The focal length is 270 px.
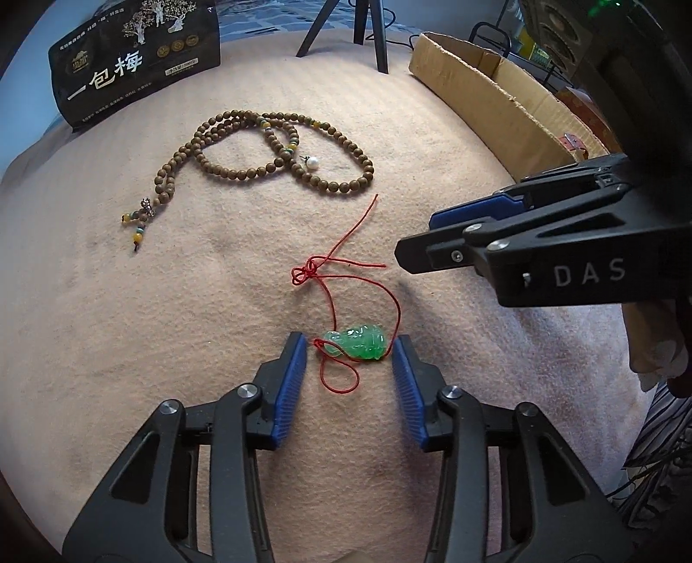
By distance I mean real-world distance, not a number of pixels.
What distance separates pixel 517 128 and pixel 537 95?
19.8 centimetres

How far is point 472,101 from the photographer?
0.657ft

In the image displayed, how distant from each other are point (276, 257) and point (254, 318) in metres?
0.035

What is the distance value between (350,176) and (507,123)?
0.496ft

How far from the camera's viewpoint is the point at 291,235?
0.473ft

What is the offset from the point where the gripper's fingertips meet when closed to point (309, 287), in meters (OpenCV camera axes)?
(-0.019, -0.028, 0.002)

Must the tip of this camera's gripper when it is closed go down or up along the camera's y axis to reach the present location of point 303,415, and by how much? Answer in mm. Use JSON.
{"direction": "down", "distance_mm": 29}

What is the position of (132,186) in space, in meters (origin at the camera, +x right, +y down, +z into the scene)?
(-0.166, -0.067, 0.147)

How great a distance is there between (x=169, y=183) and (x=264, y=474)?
18.5 centimetres

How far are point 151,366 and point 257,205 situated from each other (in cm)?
11.0

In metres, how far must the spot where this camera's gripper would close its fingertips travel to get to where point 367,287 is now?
0.030

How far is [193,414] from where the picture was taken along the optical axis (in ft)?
0.221

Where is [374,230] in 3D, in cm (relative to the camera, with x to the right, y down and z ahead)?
(1.5, -2.5, 15.2)

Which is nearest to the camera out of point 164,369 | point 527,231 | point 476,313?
point 527,231

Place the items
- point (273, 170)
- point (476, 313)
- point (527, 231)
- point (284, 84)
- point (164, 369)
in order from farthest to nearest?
point (284, 84) → point (273, 170) → point (476, 313) → point (164, 369) → point (527, 231)

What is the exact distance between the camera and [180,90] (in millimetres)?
213

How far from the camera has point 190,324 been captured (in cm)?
11.6

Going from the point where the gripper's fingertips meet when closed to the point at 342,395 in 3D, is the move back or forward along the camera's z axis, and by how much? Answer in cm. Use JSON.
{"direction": "back", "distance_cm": 1.8}

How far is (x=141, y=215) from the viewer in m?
0.133

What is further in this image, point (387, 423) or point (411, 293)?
point (411, 293)

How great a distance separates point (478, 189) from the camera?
18.2 centimetres

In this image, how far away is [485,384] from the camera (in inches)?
4.75

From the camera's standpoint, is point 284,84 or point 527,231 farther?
point 284,84

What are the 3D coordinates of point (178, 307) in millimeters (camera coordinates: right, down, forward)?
(-88, 18, 118)

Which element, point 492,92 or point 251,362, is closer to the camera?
point 251,362

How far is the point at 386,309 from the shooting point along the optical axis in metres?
0.133

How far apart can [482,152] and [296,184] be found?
6.91 inches
